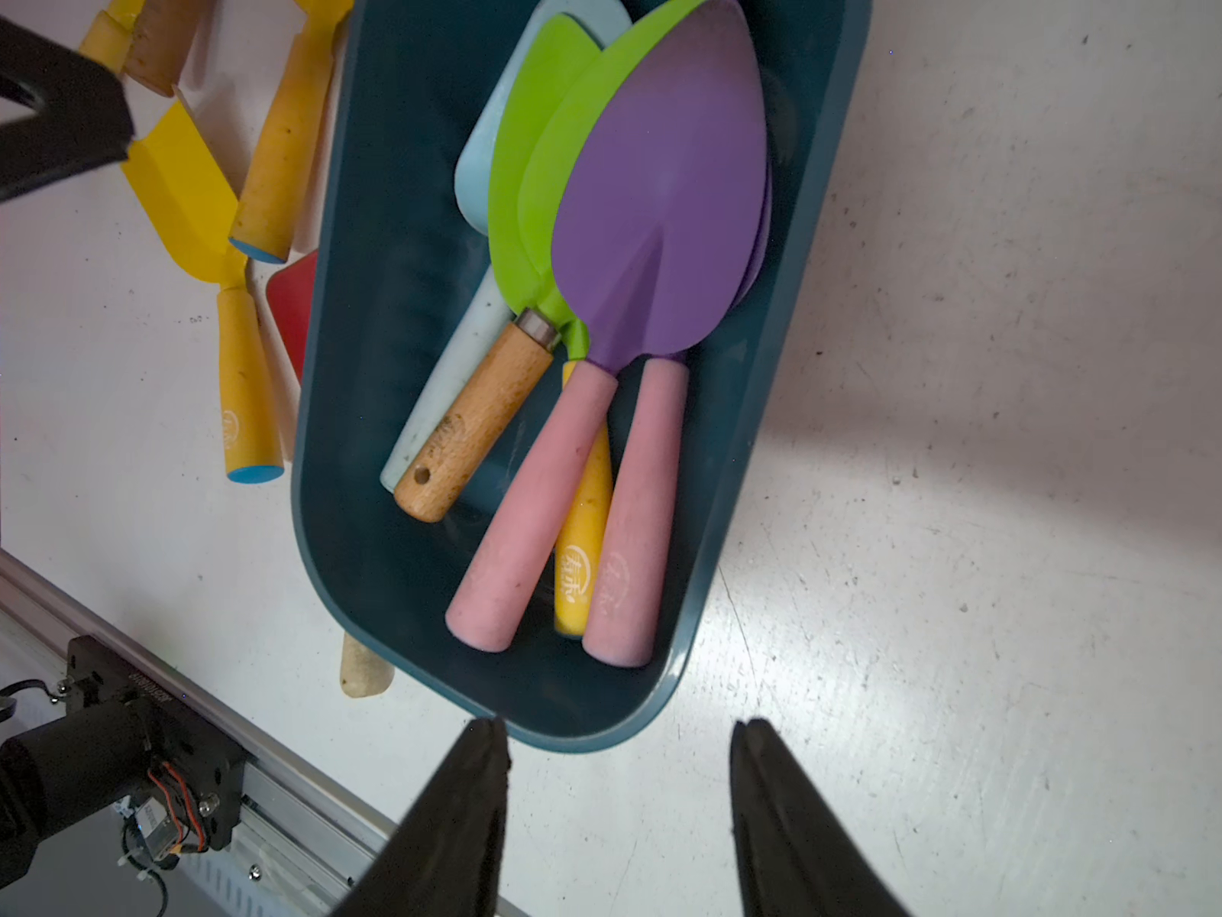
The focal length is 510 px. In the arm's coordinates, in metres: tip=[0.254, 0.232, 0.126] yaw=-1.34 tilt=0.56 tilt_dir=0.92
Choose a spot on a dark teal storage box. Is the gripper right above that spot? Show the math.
Dark teal storage box: at (401, 265)
Spot straight below the gripper: (742, 582)
Error right in the picture: about -0.132 m
Error up in the picture: about 0.118 m
Picture right, in the arm's axes = (cos(yaw), sin(yaw)) = (cos(-1.34), sin(-1.34)) = (0.229, -0.973)
Picture up, in the arm's axes = (-sin(yaw), cos(yaw)) = (0.973, 0.229)
Move = error right * picture right + error up * picture up = -0.132 * (0.229, -0.973) + 0.118 * (0.973, 0.229) = (0.085, 0.155) m
New position = tip + move = (0.254, 0.232) + (0.085, 0.155) = (0.339, 0.387) m
Distance to move = sqrt(0.085^2 + 0.155^2) = 0.177 m
Lined up (within 0.02 m)? 0.177 >= 0.02, so no
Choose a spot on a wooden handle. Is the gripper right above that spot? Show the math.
Wooden handle: at (518, 361)
Spot straight below the gripper: (742, 582)
Error right in the picture: about -0.080 m
Error up in the picture: about 0.080 m
Picture right, in the arm's axes = (cos(yaw), sin(yaw)) = (cos(-1.34), sin(-1.34)) = (0.229, -0.973)
Picture up, in the arm's axes = (-sin(yaw), cos(yaw)) = (0.973, 0.229)
Move = error right * picture right + error up * picture up = -0.080 * (0.229, -0.973) + 0.080 * (0.973, 0.229) = (0.060, 0.096) m
New position = tip + move = (0.254, 0.232) + (0.060, 0.096) = (0.314, 0.328) m
Distance to move = sqrt(0.060^2 + 0.096^2) = 0.113 m
Lined up (within 0.02 m)? 0.113 >= 0.02, so no
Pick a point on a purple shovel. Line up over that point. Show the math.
Purple shovel: at (665, 189)
Spot straight below the gripper: (742, 582)
Error right in the picture: about -0.021 m
Error up in the picture: about 0.131 m
Picture right, in the arm's axes = (cos(yaw), sin(yaw)) = (cos(-1.34), sin(-1.34)) = (0.229, -0.973)
Picture up, in the arm's axes = (-sin(yaw), cos(yaw)) = (0.973, 0.229)
Move = error right * picture right + error up * picture up = -0.021 * (0.229, -0.973) + 0.131 * (0.973, 0.229) = (0.123, 0.050) m
New position = tip + move = (0.254, 0.232) + (0.123, 0.050) = (0.377, 0.282) m
Distance to move = sqrt(0.123^2 + 0.050^2) = 0.133 m
Lined up to begin with (within 0.02 m)? 0.133 >= 0.02, so no
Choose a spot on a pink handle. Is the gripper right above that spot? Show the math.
Pink handle: at (502, 575)
Spot straight below the gripper: (742, 582)
Error right in the picture: about -0.074 m
Error up in the picture: about 0.008 m
Picture right, in the arm's axes = (cos(yaw), sin(yaw)) = (cos(-1.34), sin(-1.34)) = (0.229, -0.973)
Picture up, in the arm's axes = (-sin(yaw), cos(yaw)) = (0.973, 0.229)
Move = error right * picture right + error up * picture up = -0.074 * (0.229, -0.973) + 0.008 * (0.973, 0.229) = (-0.009, 0.074) m
New position = tip + move = (0.254, 0.232) + (-0.009, 0.074) = (0.245, 0.306) m
Distance to move = sqrt((-0.009)^2 + 0.074^2) = 0.075 m
Lined up (within 0.02 m)? 0.075 >= 0.02, so no
